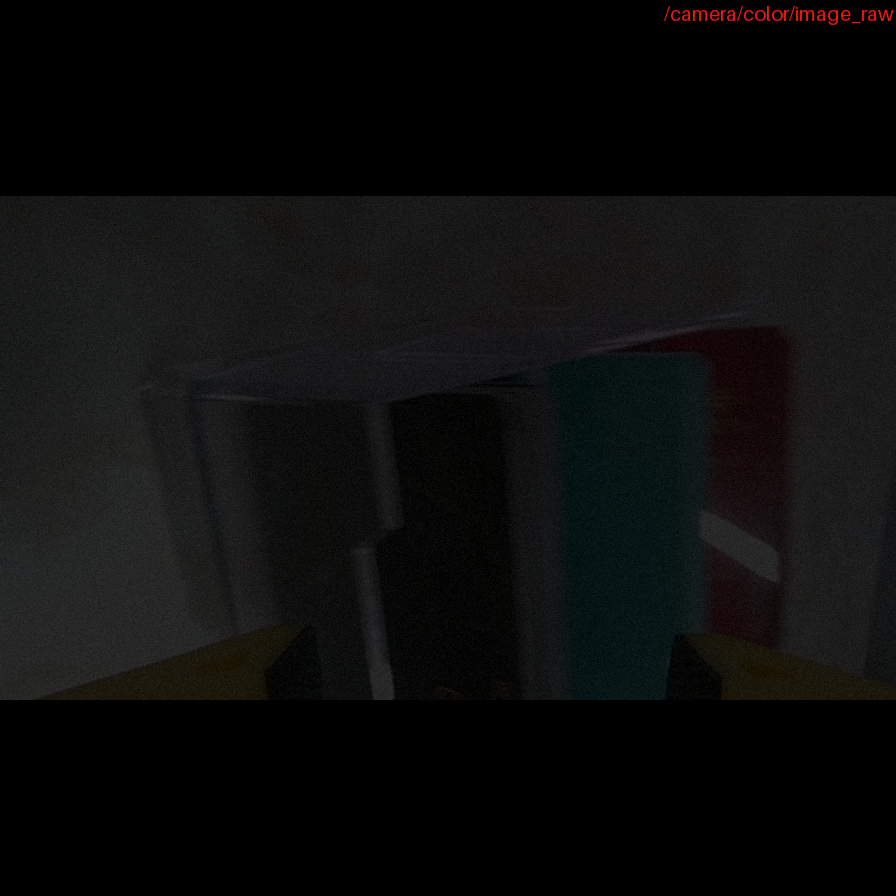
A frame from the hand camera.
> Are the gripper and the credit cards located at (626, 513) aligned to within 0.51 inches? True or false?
False
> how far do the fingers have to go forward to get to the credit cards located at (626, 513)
2.0 inches
